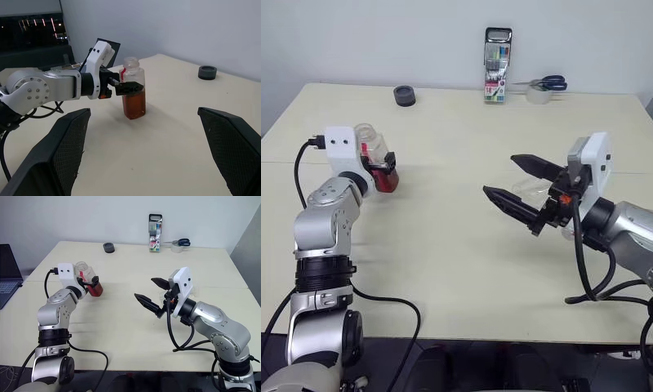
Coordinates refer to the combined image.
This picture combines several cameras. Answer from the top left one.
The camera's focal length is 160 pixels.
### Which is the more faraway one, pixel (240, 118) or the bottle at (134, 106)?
the bottle at (134, 106)

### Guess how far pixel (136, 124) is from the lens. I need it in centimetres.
39.8 cm

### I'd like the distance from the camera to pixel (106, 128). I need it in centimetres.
39.3 cm

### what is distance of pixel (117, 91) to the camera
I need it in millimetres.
345 mm

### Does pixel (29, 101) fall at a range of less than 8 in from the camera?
no

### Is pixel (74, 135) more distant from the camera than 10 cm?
no

